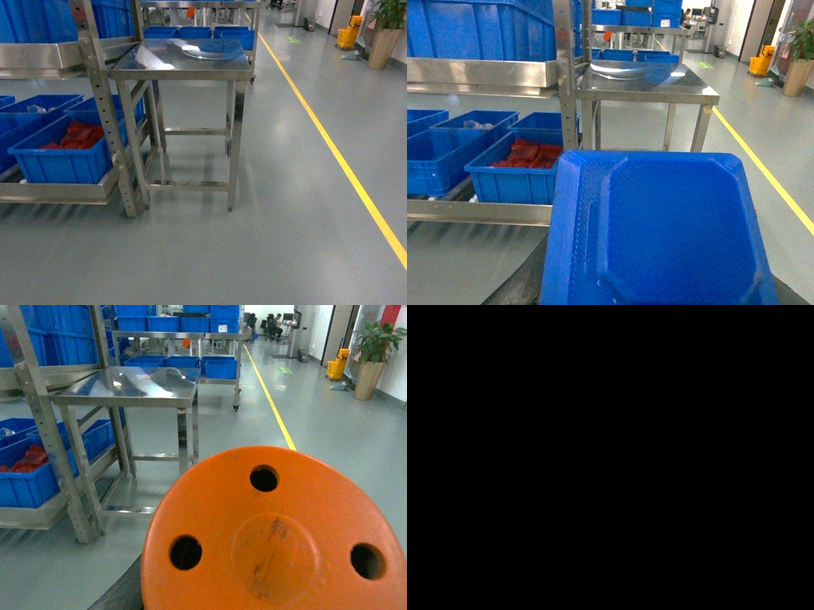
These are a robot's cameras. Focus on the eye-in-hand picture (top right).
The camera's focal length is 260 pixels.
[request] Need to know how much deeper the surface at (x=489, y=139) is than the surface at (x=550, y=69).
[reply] Estimated 0.644 m.
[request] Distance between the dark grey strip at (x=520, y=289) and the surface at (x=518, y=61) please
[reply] Around 0.819 m, point to point.
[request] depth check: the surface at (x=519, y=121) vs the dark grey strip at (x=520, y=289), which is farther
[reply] the surface at (x=519, y=121)
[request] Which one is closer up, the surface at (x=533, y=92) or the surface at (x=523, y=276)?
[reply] The surface at (x=523, y=276) is closer to the camera.
